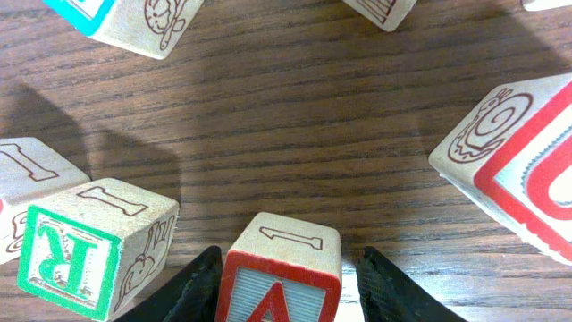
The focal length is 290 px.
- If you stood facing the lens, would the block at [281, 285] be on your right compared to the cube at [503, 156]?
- Yes.
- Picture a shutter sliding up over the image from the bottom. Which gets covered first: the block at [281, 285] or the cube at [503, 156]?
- The block.
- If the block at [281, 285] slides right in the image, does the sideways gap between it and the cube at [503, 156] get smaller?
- Yes.
